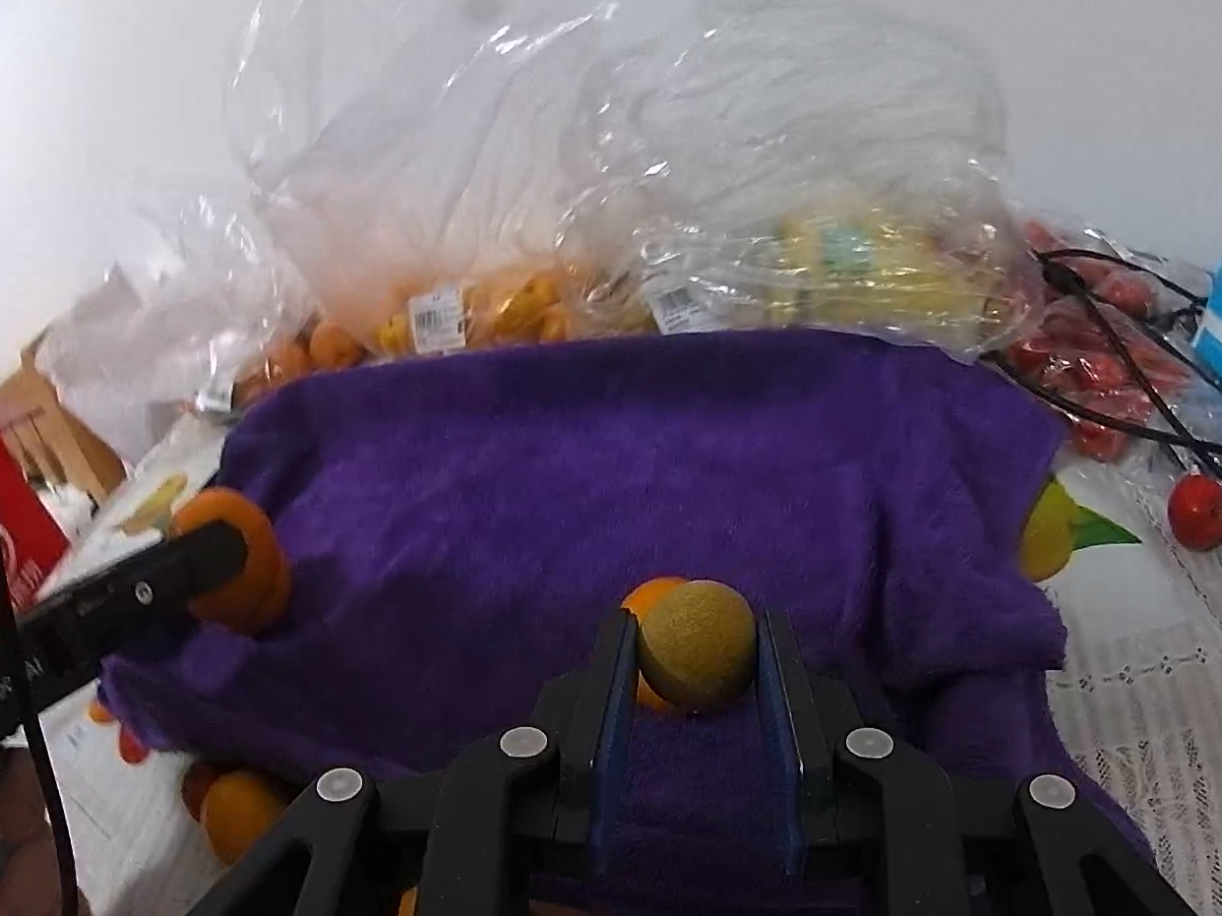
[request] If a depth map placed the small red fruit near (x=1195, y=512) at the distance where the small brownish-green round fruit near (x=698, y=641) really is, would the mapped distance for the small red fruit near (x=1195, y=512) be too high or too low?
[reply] too low
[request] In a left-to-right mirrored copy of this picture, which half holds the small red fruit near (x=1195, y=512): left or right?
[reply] left
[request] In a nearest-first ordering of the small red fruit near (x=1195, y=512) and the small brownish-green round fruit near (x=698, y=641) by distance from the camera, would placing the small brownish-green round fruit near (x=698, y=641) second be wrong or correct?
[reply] wrong
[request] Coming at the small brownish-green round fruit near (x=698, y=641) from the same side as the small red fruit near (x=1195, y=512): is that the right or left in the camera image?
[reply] right
